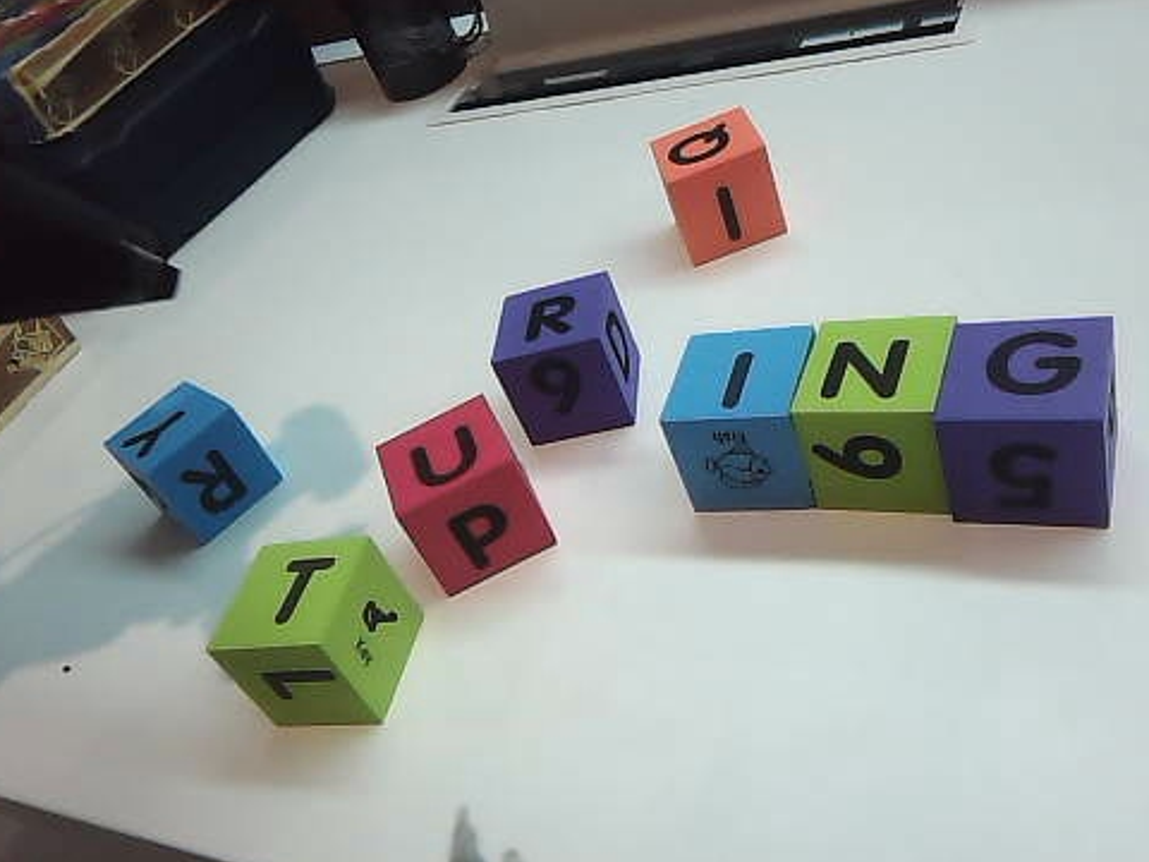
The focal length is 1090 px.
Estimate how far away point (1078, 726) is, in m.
0.320
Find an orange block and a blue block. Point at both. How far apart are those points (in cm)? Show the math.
Orange block: pixel (714, 164), depth ≈ 53.4 cm
Blue block: pixel (726, 420), depth ≈ 39.5 cm
Offset across the image ≈ 13.2 cm
Depth offset = 53.4 - 39.5 = 13.9 cm
Distance = √(offset across the image² + depth offset²) = √(13.2² + 13.9²) = 19.2 cm
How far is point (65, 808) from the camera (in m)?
0.439
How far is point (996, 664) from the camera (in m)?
0.344
